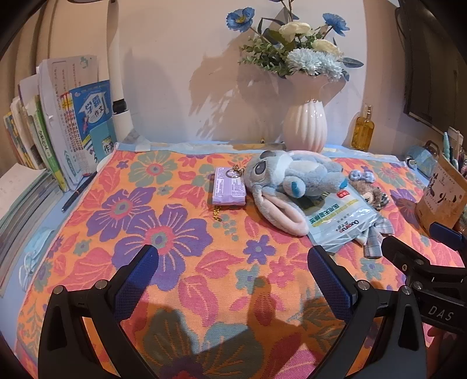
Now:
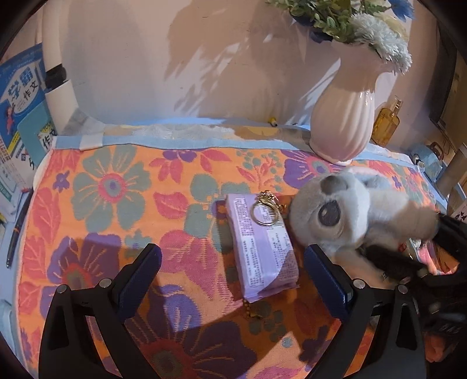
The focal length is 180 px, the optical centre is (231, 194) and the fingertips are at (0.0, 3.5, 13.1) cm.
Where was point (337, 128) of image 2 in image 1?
[294, 133]
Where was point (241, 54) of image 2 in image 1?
[235, 96]
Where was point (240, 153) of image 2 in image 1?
[231, 155]
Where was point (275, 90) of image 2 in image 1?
[262, 118]
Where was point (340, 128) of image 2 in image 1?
[295, 132]
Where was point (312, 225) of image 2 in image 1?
[252, 174]
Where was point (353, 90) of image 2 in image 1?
[300, 104]
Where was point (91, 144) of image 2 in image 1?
[142, 149]
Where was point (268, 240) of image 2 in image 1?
[230, 181]
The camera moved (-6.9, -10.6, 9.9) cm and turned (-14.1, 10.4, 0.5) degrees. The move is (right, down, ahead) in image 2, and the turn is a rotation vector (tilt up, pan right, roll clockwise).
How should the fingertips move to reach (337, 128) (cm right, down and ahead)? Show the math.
Match in image 1: (294, 133)
Lens distortion: too large to triangulate
Depth ≈ 18.1 cm
Right of the camera ≈ 13.0 cm
Down from the camera ≈ -8.1 cm
From the fingertips = (right, down, depth) - fingertips = (13.0, -8.1, 18.1) - (0.0, 3.5, 13.1) = (13.0, -11.6, 5.0) cm
Between the fingers? no
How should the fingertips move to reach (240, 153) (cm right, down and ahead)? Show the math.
Match in image 1: (231, 155)
Lens distortion: small
With the camera's turn undone = (231, 155) rotated by (14.1, -10.4, -0.5) degrees = (196, 104)
Parallax in y = 104 - 153 = -49 px
Pixels from centre = 104 - 194 = -90 px
Depth = (focal length × move down - pixels from centre × move ahead) / parallax = (180 × (-10.6) - (-90) × 9.9) / (-49) = (-1908 - (-891)) / (-49) = -1017 / (-49) = 20.8 cm
Right of the camera ≈ 1.0 cm
Down from the camera ≈ -4.9 cm
From the fingertips = (right, down, depth) - fingertips = (1.0, -4.9, 20.8) - (0.0, 3.5, 13.1) = (1.0, -8.4, 7.7) cm
Between the fingers? no
